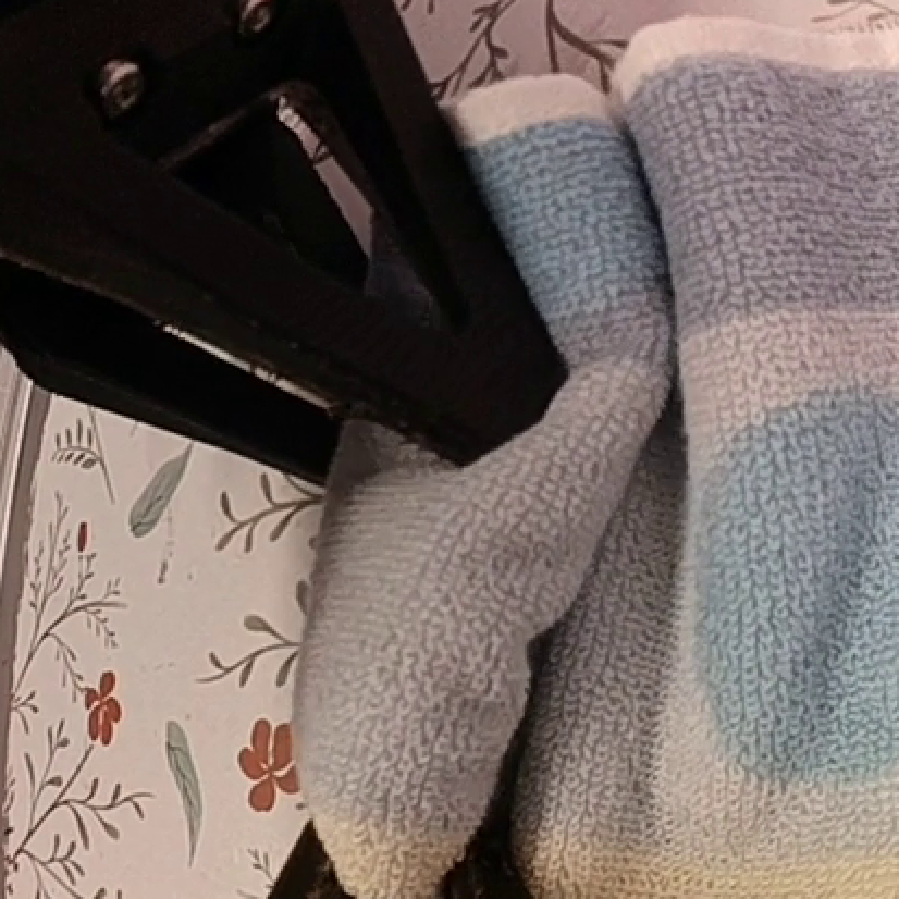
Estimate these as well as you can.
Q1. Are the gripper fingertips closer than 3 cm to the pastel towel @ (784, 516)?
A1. No.

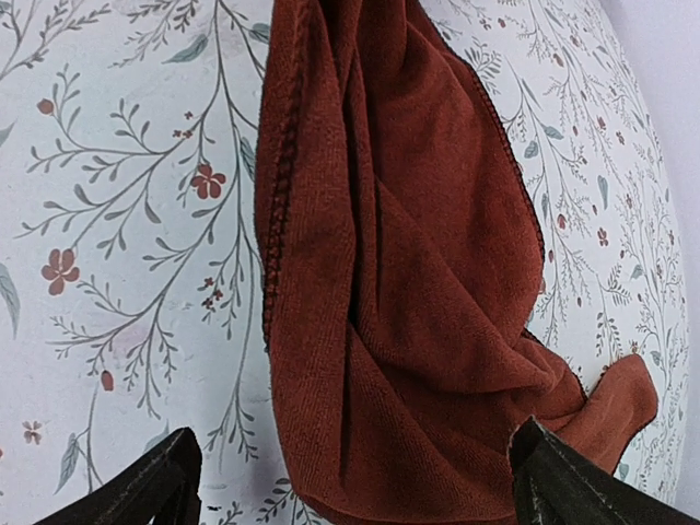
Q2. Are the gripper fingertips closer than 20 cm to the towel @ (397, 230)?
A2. Yes.

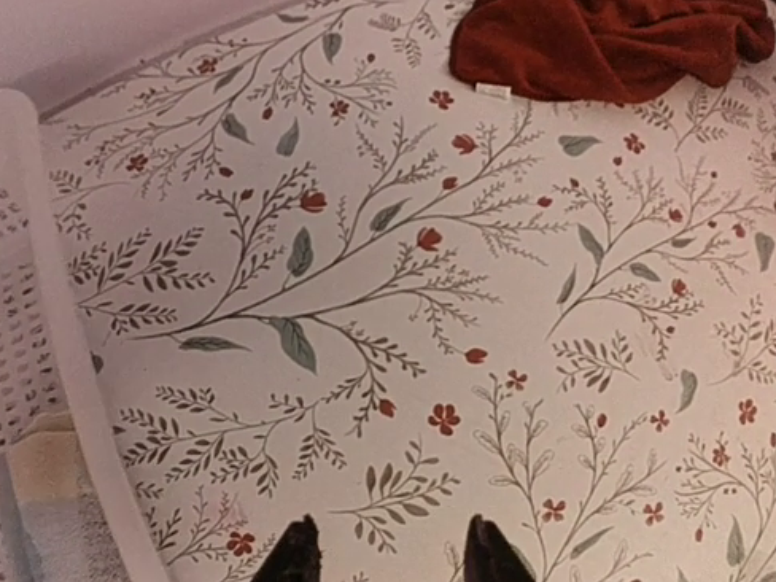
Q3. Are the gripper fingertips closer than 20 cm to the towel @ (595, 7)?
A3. No.

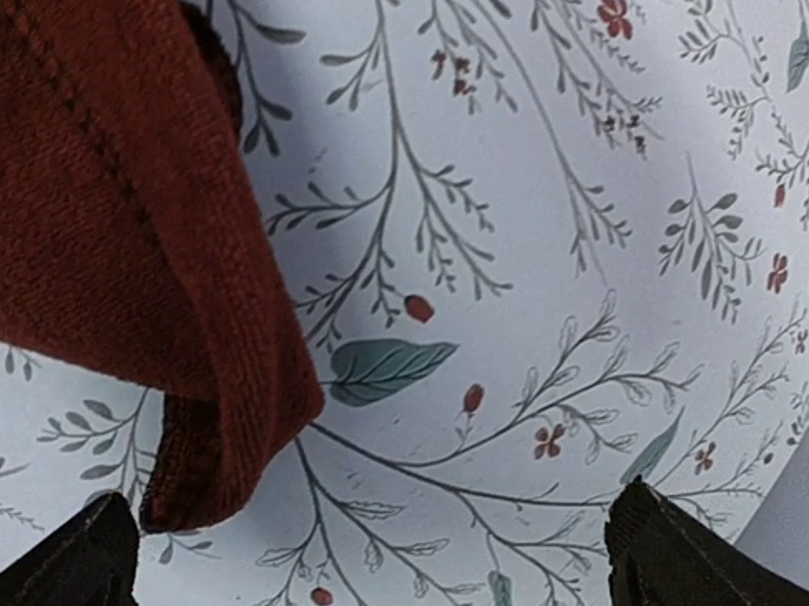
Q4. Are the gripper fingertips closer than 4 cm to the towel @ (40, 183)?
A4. No.

